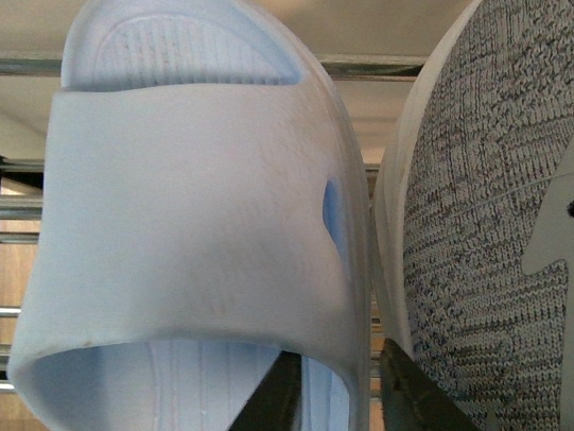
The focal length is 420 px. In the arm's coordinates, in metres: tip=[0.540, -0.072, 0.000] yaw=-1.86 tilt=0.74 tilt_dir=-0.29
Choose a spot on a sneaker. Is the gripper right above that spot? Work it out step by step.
Sneaker: pixel (498, 230)
Where the gripper would land: (339, 351)
Error right in the picture ~ 0.036 m
Error up in the picture ~ 0.029 m
Picture right, in the arm's axes = (cos(yaw), sin(yaw)) = (cos(-1.86), sin(-1.86)) = (-0.285, -0.958)
Picture up, in the arm's axes = (-sin(yaw), cos(yaw)) = (0.958, -0.285)
Move = error right * picture right + error up * picture up = 0.036 * (-0.285, -0.958) + 0.029 * (0.958, -0.285) = (0.018, -0.043) m
Goal = tip + move = (0.540, -0.072) + (0.018, -0.043) = (0.558, -0.115) m
Distance to move = sqrt(0.018**2 + (-0.043)**2) = 0.047 m
Lined up (within 0.02 m)? 0.047 >= 0.02, so no
